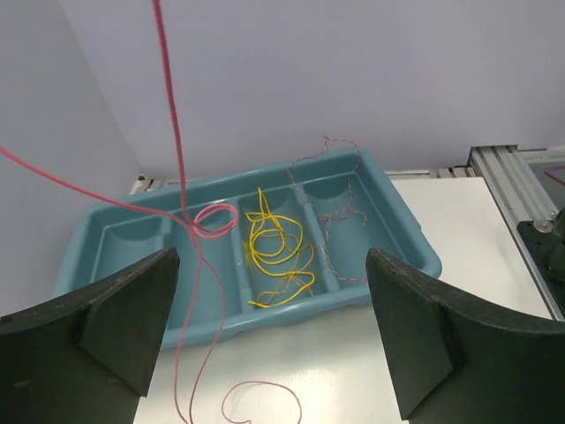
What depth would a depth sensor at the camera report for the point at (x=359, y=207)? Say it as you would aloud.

Twenty-four inches.

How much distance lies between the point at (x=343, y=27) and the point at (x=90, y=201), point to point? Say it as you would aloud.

Twenty-two inches.

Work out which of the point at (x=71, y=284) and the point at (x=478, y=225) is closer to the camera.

The point at (x=71, y=284).

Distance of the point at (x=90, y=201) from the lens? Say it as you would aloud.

Twenty-six inches.

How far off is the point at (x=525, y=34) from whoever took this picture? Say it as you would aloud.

Twenty-two inches.

